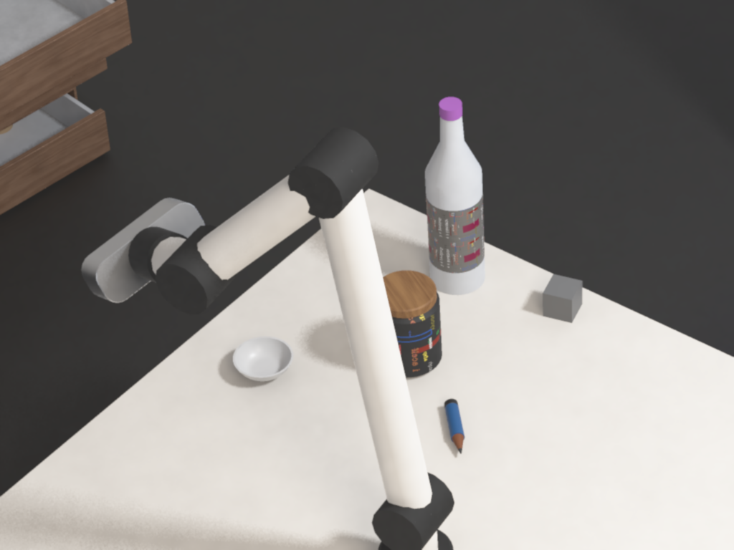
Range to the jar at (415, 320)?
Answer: I'd estimate 3.69 m.
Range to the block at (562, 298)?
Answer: The block at (562, 298) sits about 3.81 m away.
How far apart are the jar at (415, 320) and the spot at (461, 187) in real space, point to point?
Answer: Best guess: 0.20 m.
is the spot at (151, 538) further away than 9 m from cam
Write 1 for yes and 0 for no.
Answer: 0
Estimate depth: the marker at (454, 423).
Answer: I'd say 3.67 m.
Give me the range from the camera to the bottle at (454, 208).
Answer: It's 3.78 m away.
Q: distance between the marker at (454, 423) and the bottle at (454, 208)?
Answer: 0.30 m
